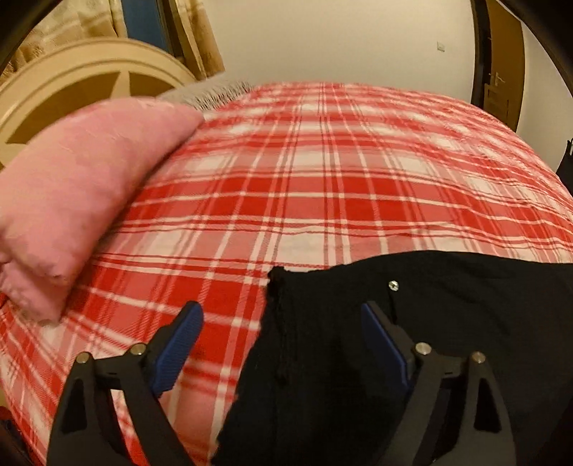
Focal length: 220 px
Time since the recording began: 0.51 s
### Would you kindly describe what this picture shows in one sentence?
A black garment lies on a bed with a red-and-white sheet and a pink pillow, with black gripper fingers visible at the bottom of the view.

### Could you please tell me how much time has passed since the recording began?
0.51 s

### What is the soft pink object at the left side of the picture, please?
A pillow

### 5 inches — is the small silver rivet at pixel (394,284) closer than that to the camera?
No

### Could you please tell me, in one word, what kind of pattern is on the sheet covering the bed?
Plaid

